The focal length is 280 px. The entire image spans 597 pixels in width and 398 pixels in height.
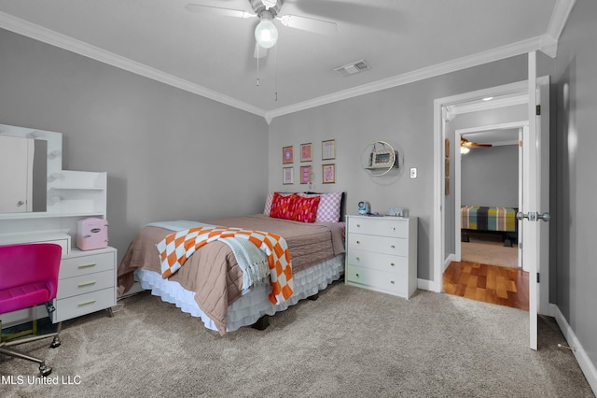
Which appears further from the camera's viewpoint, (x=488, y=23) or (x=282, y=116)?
(x=282, y=116)

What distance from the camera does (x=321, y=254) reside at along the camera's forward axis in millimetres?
2877

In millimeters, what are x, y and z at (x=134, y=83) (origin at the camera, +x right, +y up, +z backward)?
(-1773, 1248, -2998)

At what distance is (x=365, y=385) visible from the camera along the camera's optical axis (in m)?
1.54

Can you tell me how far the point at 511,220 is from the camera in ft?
18.6

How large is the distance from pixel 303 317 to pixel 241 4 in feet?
8.25

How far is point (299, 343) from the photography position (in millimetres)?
1973

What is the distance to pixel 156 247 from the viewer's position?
255cm

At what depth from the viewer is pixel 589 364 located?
5.10 feet

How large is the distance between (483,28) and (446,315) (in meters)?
2.45

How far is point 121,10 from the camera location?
2.11m

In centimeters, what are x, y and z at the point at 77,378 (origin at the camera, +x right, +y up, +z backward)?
(-126, -103, -159)

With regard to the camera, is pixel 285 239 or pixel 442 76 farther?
pixel 442 76

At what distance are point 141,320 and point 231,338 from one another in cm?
88

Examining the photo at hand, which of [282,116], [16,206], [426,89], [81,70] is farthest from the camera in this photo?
[282,116]

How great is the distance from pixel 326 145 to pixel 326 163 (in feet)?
0.82

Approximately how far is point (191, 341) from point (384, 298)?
184 cm

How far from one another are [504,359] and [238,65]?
3.37 meters

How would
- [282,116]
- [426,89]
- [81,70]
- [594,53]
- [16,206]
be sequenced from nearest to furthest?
[594,53] < [16,206] < [81,70] < [426,89] < [282,116]

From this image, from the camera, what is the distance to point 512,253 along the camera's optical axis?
501 centimetres

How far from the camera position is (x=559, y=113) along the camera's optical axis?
2.19m

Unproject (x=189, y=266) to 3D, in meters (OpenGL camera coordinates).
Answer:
(-0.85, -0.53, -2.15)
